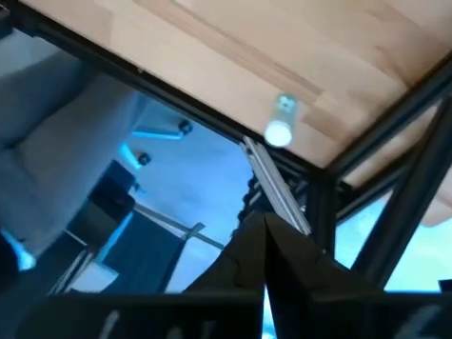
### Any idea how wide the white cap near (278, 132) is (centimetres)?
2.5 centimetres

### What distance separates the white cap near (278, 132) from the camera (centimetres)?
29.2 centimetres

